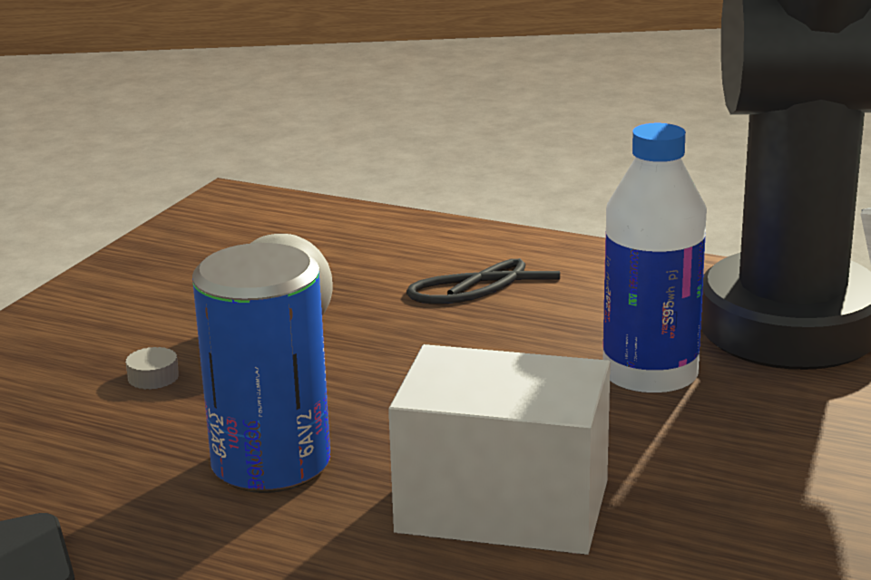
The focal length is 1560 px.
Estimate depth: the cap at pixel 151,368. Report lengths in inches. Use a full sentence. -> Relative to the camera, the cap at pixel 151,368 sits at a depth of 37.2 inches.
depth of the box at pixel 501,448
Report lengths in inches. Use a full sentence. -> Seen from the camera, the box at pixel 501,448 lies at a depth of 30.0 inches.
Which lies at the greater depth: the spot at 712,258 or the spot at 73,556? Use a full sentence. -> Of the spot at 712,258 and the spot at 73,556, the camera is farther from the spot at 712,258.
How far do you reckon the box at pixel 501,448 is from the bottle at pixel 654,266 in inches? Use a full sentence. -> The distance separating the box at pixel 501,448 and the bottle at pixel 654,266 is roughly 7.3 inches.
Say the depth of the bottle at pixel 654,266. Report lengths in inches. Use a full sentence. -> The bottle at pixel 654,266 is at a depth of 35.2 inches.
